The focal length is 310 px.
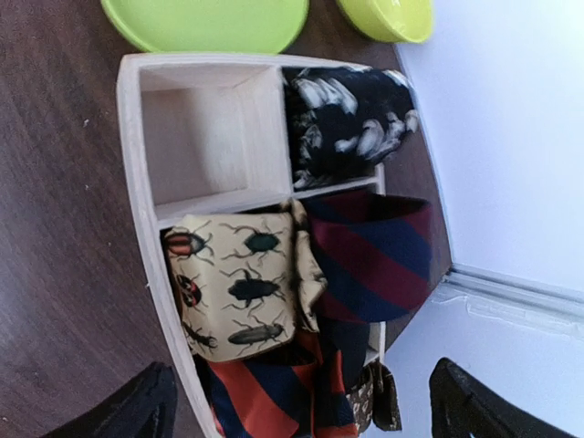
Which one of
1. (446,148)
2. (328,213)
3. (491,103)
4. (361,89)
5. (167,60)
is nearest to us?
(167,60)

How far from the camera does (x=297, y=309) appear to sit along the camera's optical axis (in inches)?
5.93

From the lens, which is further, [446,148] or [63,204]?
[446,148]

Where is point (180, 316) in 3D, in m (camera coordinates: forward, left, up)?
(0.143, 0.059, -0.050)

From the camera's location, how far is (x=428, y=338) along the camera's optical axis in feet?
1.344

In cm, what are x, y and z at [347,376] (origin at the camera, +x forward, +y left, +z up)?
(20.1, -3.6, -11.5)

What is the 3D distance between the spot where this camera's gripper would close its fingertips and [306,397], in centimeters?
8.1

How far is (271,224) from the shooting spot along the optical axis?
14.1 centimetres

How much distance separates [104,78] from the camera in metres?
0.147

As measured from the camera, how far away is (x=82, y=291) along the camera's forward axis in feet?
0.505

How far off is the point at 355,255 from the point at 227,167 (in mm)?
101

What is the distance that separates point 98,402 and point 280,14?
1.012 ft

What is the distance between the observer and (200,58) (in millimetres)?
130

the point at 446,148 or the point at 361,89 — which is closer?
the point at 361,89

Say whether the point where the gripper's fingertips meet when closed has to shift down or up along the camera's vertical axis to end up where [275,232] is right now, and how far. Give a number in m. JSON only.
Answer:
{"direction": "up", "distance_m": 0.048}

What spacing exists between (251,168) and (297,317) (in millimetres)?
98

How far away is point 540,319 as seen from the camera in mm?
325

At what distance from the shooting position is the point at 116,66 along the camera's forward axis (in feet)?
0.490

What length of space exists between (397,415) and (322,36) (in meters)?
0.319

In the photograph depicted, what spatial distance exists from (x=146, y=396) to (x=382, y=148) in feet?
0.522

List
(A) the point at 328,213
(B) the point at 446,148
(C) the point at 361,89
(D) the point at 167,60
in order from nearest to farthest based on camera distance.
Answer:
(D) the point at 167,60, (C) the point at 361,89, (A) the point at 328,213, (B) the point at 446,148

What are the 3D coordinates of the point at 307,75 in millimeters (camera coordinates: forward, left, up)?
(144, -5, 71)

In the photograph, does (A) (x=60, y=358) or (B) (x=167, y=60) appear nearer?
(B) (x=167, y=60)

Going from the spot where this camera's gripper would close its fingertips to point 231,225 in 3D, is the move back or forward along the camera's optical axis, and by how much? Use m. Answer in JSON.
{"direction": "forward", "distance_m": 0.038}

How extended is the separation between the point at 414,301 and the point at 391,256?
37mm

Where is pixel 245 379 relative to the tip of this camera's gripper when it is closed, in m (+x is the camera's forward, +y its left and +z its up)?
(0.053, 0.028, -0.030)

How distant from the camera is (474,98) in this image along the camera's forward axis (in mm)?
285
